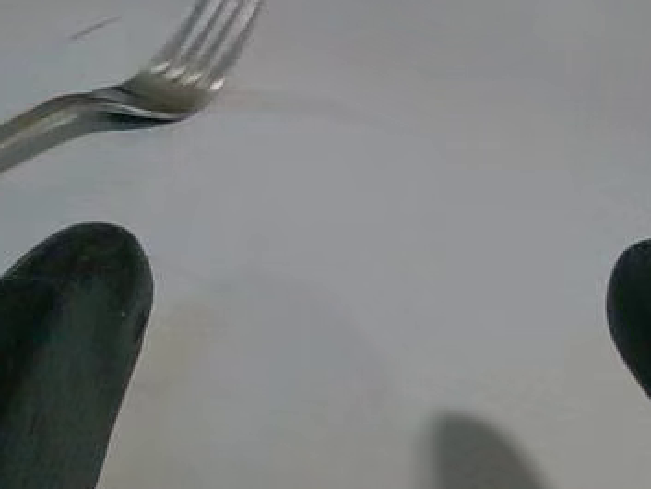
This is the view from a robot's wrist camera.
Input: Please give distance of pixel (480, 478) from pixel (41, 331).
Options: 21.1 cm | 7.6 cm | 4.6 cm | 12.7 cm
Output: 7.6 cm
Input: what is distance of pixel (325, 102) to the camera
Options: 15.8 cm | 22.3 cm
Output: 22.3 cm
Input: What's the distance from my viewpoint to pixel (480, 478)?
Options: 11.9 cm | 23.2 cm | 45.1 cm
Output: 11.9 cm
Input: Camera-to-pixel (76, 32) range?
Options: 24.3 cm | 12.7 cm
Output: 24.3 cm
